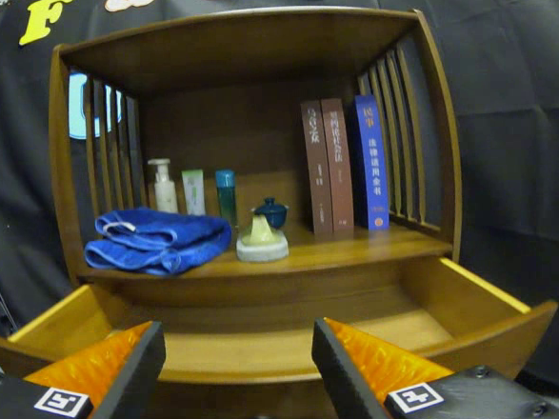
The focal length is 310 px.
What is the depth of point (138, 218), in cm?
49.0
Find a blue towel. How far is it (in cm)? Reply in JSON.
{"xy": [157, 243], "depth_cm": 40.9}
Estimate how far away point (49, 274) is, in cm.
108.7
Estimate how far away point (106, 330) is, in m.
0.396
